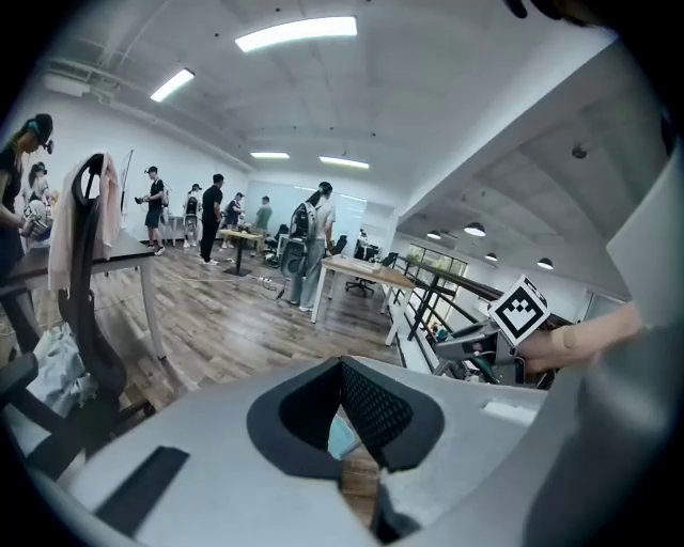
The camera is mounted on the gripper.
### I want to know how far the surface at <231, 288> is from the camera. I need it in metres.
2.046

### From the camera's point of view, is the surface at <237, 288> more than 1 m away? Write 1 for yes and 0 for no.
1

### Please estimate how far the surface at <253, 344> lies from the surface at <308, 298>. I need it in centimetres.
92.6

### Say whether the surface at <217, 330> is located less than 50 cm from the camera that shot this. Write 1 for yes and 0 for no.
0

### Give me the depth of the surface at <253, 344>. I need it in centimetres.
124.2

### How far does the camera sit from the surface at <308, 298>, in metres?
2.053

